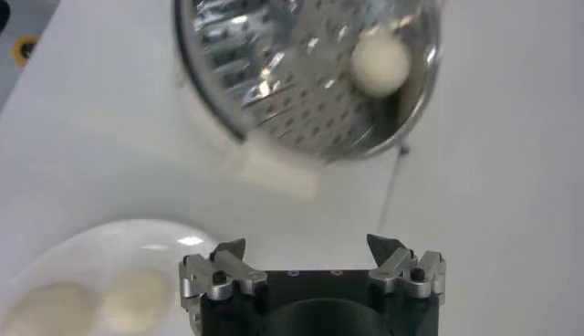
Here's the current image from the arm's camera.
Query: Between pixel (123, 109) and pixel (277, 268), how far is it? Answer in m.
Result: Somewhere around 0.33 meters.
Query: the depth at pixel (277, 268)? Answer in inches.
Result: I'd estimate 19 inches.
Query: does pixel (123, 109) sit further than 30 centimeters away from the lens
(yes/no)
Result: yes
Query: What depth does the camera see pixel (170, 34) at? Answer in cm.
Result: The camera is 43 centimeters from pixel (170, 34).
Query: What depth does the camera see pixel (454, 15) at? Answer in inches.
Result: Looks like 26 inches.
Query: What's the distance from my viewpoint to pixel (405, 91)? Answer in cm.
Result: It's 38 centimeters away.
